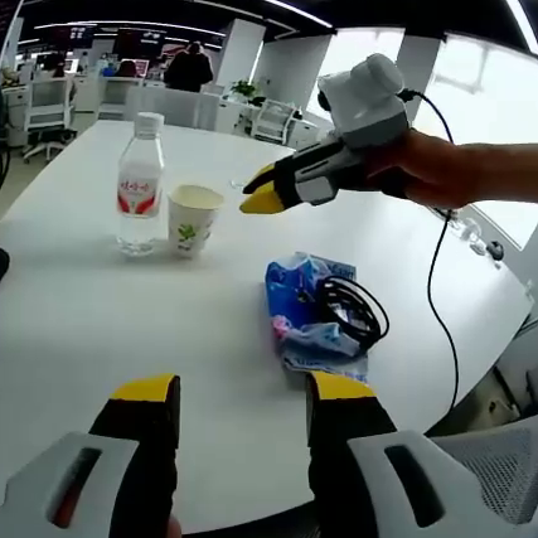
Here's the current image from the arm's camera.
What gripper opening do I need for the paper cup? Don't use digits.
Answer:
fifty-two millimetres
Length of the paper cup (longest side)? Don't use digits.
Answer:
ninety-four millimetres
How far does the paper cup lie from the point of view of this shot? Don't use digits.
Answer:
three hundred fourteen millimetres
